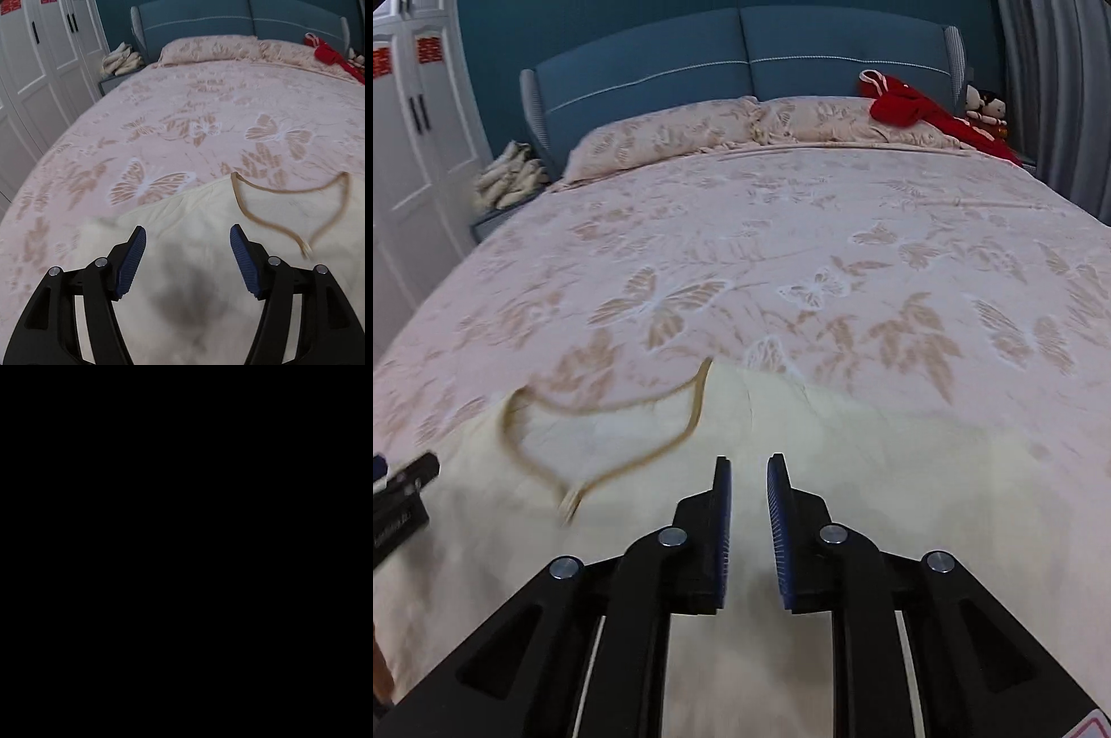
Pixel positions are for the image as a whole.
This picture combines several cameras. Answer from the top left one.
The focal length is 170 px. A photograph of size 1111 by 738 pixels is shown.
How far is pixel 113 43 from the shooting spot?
1268mm

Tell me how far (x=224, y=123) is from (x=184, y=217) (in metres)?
0.24

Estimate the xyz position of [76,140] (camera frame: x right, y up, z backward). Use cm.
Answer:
(-31.9, 12.5, -43.9)

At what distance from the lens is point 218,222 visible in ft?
0.62

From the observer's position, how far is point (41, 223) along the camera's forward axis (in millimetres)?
249

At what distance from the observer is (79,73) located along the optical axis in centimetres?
108.9

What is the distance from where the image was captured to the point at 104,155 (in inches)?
13.88

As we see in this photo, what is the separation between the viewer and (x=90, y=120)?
52.2 centimetres

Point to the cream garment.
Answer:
[201, 213]

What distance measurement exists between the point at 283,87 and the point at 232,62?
51.1cm

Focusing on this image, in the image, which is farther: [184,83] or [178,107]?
[184,83]

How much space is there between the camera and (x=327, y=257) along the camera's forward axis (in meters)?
0.14

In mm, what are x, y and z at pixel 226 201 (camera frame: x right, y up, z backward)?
(53, -23, -201)

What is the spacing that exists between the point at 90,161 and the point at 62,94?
1.15m

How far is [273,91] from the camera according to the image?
442 millimetres

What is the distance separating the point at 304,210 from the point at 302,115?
287mm

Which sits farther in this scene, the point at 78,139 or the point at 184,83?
the point at 184,83

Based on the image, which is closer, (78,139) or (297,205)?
(297,205)
